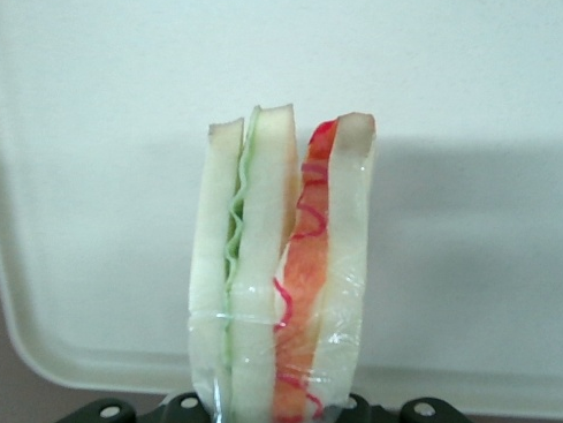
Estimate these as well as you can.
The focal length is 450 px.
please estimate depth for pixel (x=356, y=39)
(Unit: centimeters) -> 19.0
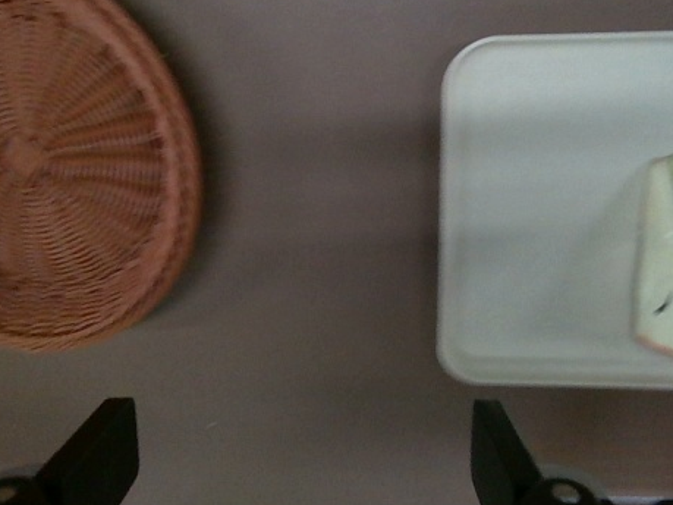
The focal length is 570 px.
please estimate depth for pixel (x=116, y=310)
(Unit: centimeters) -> 42.7
